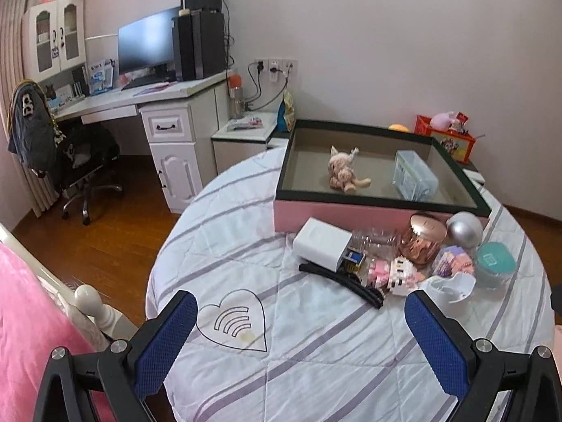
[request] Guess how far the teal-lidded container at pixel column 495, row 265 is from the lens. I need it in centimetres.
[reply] 21.8 centimeters.
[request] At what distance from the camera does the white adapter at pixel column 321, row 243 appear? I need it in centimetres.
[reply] 24.1 centimeters.
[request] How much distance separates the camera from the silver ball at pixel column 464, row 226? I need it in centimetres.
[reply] 23.2 centimeters.
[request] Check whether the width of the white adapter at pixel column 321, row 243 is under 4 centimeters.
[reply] No.
